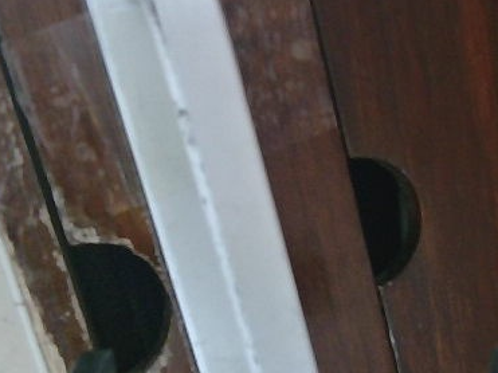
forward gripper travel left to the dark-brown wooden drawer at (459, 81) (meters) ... 0.041
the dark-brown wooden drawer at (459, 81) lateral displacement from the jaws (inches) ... 1.9 to the right
